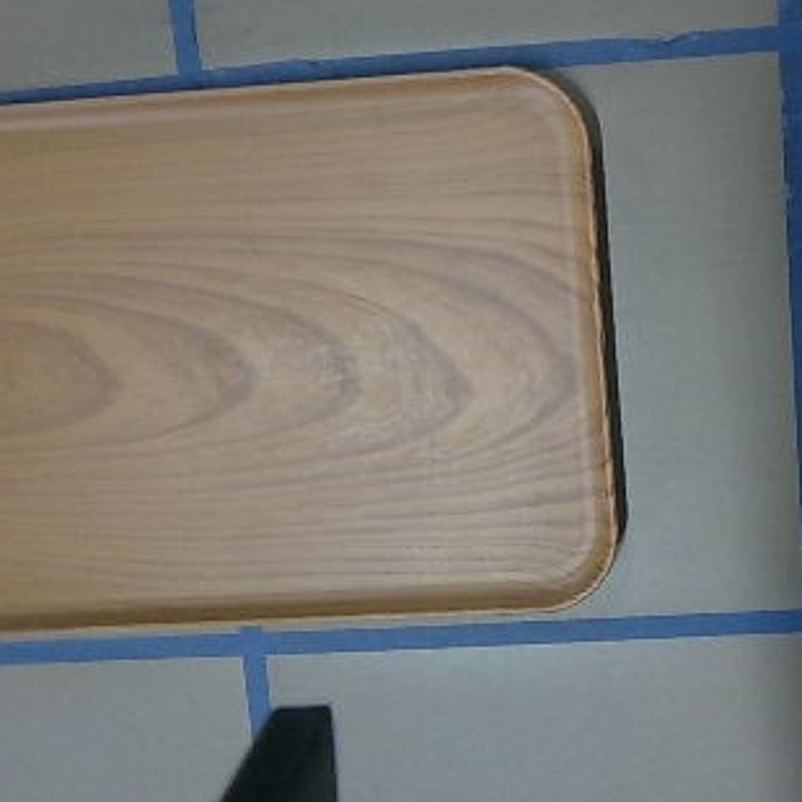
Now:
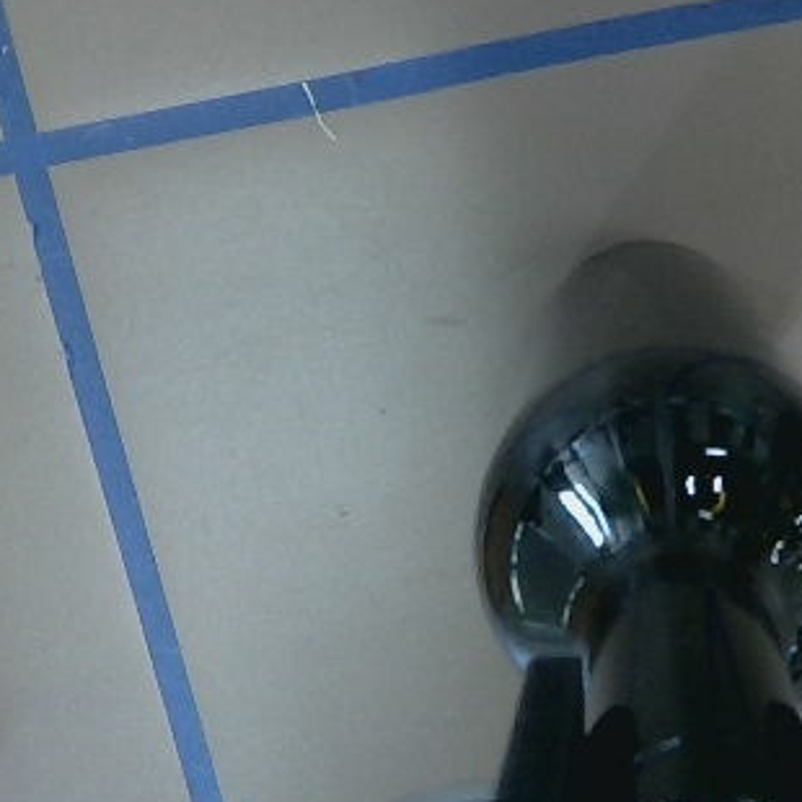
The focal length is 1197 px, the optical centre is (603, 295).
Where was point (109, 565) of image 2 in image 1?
[782, 362]
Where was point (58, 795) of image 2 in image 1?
[698, 546]
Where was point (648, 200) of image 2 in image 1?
out of view
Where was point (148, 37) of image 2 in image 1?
out of view
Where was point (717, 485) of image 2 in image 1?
out of view
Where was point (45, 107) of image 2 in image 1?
out of view
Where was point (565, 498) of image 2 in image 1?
out of view
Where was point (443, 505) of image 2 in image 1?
out of view
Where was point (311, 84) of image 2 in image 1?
out of view
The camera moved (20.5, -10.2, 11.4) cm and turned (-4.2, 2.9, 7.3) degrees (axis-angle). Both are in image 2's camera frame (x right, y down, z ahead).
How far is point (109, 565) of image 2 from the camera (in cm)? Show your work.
Match in image 1: (782, 362)
Lens distortion: small
Corrected for the turn = (782, 362) rotated by (4.2, -2.9, -7.3) degrees = (722, 255)
Shift in x = 722 − 109 = 613 px
Pixels from centre = 722 − 603 = 119 px
Depth = (focal length × move right − pixels from centre × move ahead) ÷ shift = (1197 × 20.5 − 119 × 11.4) ÷ 613 = (24538.5 − 1356.6) ÷ 613 = 23181.9 ÷ 613 = 37.8 cm
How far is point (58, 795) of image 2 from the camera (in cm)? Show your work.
Match in image 1: (698, 546)
Lens distortion: small
Corrected for the turn = (698, 546) rotated by (4.2, -2.9, -7.3) degrees = (662, 445)
Shift in x = 662 − 58 = 604 px
Pixels from centre = 662 − 603 = 59 px
Depth = (focal length × move right − pixels from centre × move ahead) ÷ shift = (1197 × 20.5 − 59 × 11.4) ÷ 604 = (24538.5 − 672.6) ÷ 604 = 23865.9 ÷ 604 = 39.5 cm
